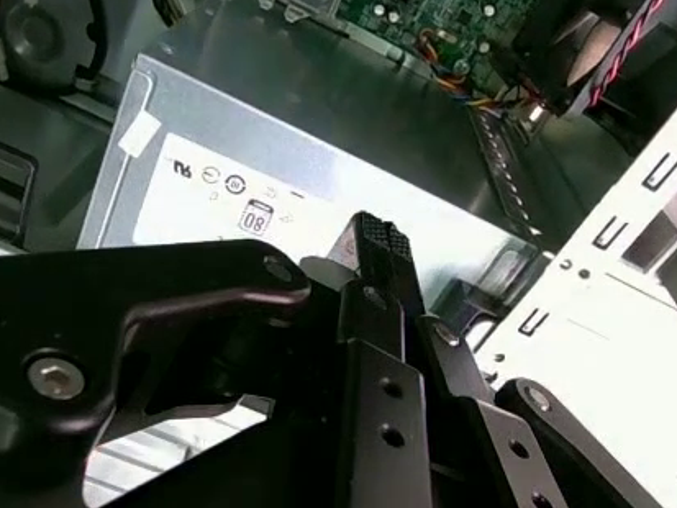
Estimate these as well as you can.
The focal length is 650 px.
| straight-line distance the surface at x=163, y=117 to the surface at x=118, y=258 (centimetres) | 11.2 |
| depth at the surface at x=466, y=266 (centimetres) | 21.9 |
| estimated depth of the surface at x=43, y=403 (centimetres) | 6.7 |
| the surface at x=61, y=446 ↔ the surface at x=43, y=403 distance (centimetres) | 0.5 |
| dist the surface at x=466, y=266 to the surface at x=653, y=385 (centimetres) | 29.9 |
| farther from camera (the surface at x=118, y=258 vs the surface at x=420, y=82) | surface at x=420, y=82 |
